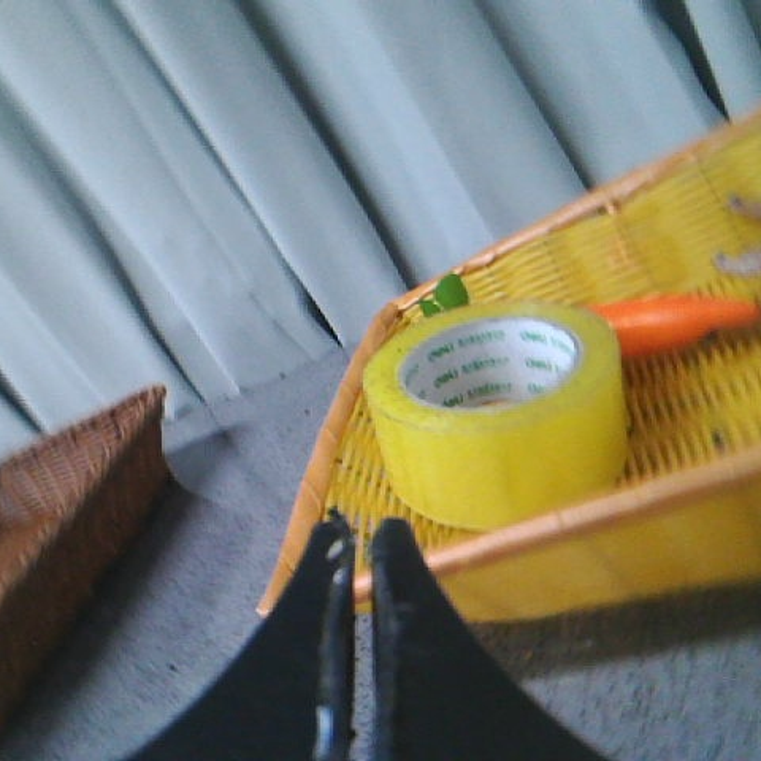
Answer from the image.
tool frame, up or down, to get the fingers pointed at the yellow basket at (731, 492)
Down.
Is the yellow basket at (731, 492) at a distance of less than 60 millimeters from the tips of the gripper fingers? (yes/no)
No.
